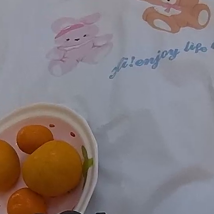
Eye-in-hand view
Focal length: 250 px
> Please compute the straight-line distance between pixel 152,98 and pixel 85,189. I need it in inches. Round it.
5 inches
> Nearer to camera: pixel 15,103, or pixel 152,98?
pixel 152,98
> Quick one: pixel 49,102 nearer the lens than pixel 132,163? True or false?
false
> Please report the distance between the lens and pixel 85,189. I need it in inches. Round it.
9 inches
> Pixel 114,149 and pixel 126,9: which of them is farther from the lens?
pixel 126,9
